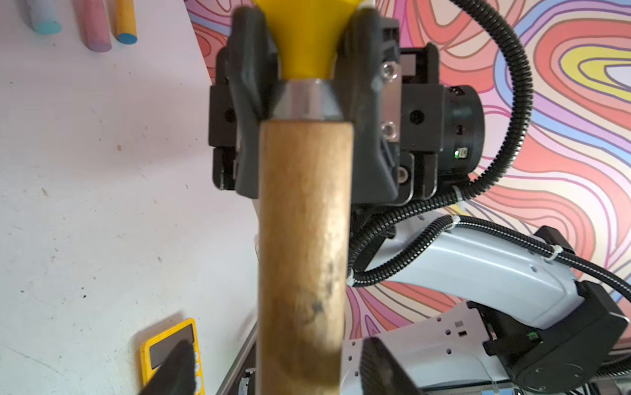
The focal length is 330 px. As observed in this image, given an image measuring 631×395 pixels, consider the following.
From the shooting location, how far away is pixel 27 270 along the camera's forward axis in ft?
0.78

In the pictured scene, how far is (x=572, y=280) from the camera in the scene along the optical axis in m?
0.32

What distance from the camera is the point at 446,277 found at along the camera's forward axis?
30.1 centimetres

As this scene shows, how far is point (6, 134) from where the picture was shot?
0.792ft

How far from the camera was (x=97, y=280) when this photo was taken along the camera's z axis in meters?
0.30

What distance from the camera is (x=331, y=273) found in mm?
76

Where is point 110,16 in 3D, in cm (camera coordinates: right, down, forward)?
(-27.4, -22.6, 39.4)

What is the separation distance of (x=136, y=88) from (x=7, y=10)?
0.515ft

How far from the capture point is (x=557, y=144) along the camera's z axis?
62.4cm

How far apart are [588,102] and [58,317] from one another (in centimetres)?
79.3

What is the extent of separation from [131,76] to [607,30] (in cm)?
74.4

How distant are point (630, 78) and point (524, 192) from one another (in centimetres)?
22.5

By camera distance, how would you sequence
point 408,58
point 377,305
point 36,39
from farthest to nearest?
point 377,305 > point 36,39 > point 408,58

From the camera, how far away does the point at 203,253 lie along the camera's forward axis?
1.541 ft

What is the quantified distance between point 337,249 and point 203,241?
43.9 centimetres

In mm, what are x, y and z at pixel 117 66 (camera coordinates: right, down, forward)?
(-256, -157, 386)

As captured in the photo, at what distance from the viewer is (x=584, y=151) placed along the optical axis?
62.1 centimetres

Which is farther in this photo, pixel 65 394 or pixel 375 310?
pixel 375 310

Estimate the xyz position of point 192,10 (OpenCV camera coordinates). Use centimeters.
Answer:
(-26.7, -37.9, 66.0)

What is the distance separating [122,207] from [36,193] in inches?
3.64

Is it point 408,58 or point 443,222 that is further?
point 443,222

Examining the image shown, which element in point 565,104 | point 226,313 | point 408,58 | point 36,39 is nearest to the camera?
point 408,58

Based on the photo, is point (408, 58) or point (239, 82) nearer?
point (239, 82)
